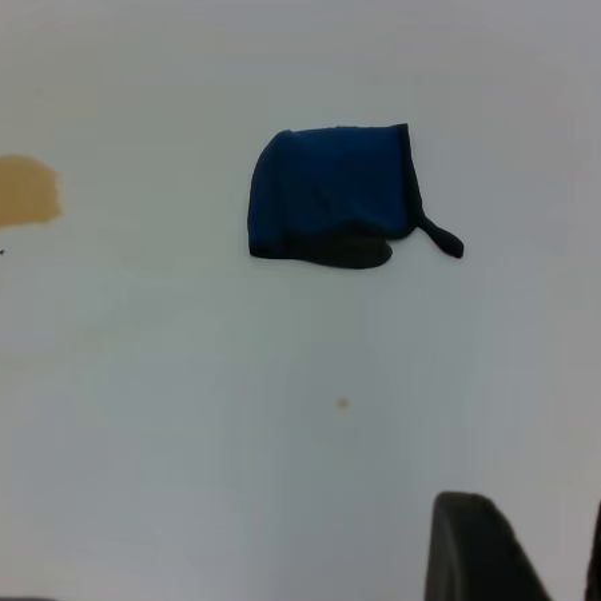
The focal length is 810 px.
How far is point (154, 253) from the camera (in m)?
0.582
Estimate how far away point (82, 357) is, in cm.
53.9
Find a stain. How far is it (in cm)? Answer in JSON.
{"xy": [2, 192], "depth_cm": 61.5}
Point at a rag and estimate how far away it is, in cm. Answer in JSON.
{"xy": [334, 192], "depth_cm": 59.5}
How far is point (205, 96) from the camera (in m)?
0.664
